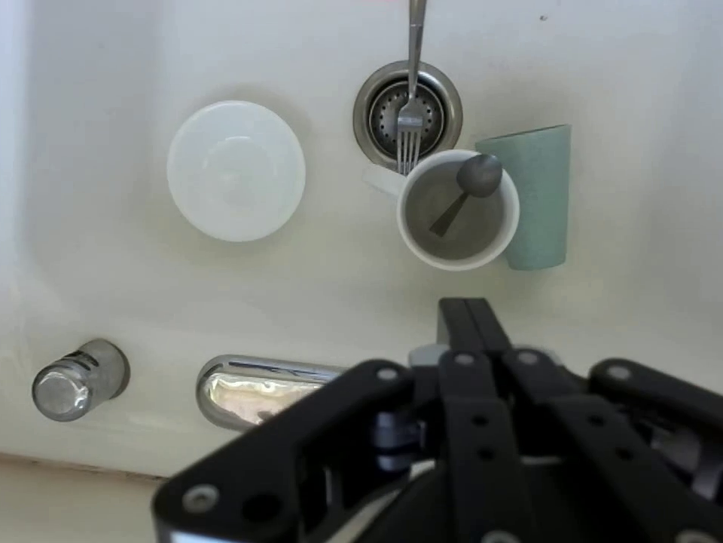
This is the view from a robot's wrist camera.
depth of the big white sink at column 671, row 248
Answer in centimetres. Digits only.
52.1
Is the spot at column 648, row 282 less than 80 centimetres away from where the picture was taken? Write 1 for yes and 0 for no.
1
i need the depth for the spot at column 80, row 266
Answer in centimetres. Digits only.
45.3
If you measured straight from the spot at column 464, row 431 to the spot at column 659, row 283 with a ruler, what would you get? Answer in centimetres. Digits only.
51.0
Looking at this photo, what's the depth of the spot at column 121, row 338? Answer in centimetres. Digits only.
41.8
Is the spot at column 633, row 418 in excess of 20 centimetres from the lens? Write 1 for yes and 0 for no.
0
